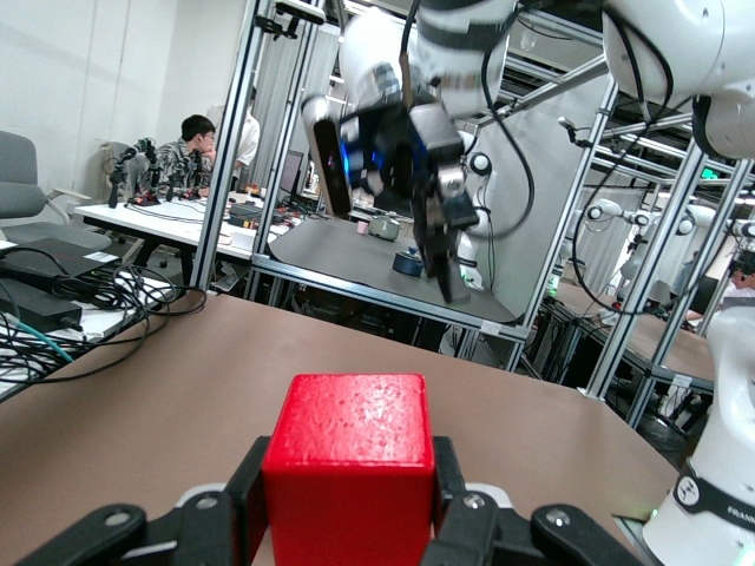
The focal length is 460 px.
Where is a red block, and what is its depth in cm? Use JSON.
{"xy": [349, 460], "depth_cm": 12.9}
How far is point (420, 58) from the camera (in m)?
0.396
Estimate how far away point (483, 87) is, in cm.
41.0
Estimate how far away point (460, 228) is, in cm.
33.4
